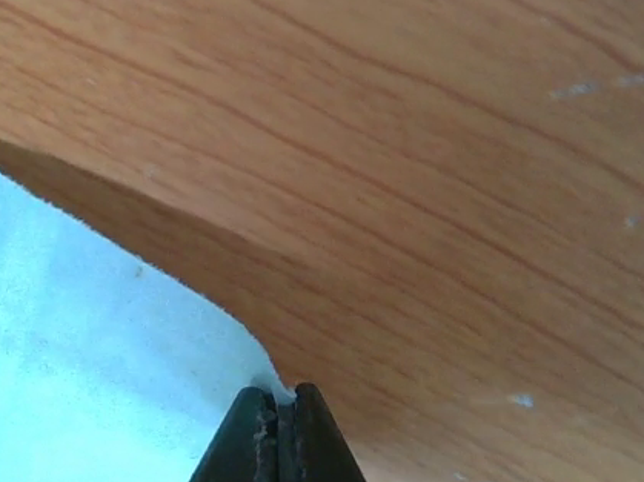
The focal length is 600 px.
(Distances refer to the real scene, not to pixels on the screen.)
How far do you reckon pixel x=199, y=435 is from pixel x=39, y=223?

Around 4.8 cm

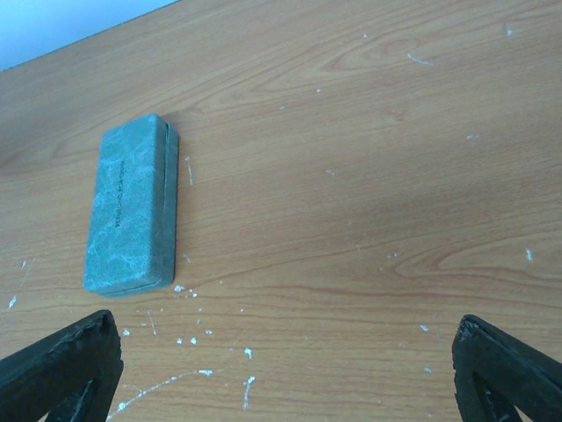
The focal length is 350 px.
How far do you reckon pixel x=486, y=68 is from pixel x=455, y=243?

Around 14.3 cm

